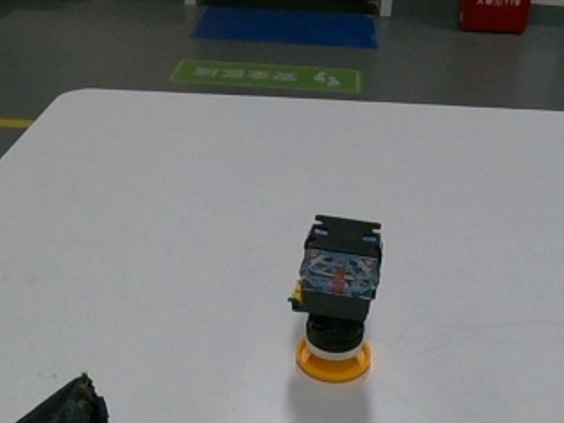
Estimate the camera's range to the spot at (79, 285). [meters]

About 0.425 m

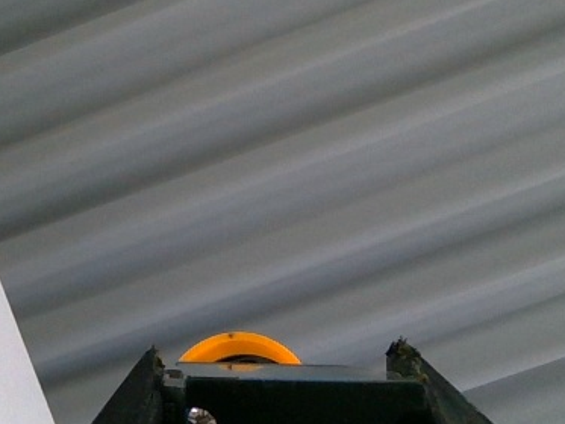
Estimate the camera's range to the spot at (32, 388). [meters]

About 0.747 m

